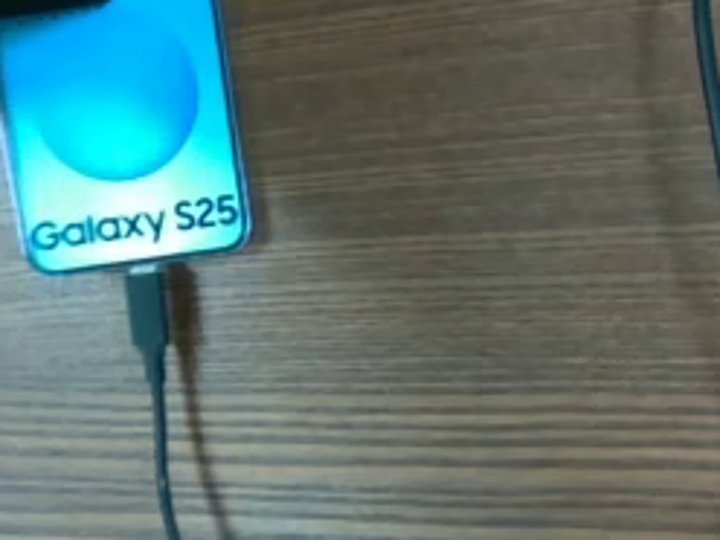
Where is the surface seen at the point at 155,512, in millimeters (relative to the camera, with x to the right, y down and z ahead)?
(-69, 82, 308)

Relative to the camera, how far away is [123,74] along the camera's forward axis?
0.281 metres

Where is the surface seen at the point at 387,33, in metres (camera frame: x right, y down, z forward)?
(0.007, -0.066, 0.275)

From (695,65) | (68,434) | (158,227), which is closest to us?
(695,65)

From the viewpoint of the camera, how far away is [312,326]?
0.288 metres

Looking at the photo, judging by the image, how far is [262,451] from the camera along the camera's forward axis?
0.296 m

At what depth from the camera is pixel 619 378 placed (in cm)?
26.7

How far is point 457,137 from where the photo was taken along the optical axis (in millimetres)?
273

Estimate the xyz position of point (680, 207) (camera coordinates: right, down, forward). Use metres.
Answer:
(0.085, -0.016, 0.260)

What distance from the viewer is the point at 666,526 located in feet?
0.877

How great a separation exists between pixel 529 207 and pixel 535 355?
4.2 centimetres

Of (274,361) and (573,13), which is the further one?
(274,361)

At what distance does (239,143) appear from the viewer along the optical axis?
28.1 cm

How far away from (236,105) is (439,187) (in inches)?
2.62

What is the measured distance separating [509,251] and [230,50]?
4.02 inches

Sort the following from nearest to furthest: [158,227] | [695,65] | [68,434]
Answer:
[695,65]
[158,227]
[68,434]

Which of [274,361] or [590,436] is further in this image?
[274,361]

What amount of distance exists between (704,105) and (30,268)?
0.212 metres

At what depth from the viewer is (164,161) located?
0.284 metres

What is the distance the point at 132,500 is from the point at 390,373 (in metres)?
0.102

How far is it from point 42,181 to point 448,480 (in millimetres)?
156

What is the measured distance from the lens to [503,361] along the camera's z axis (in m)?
0.275
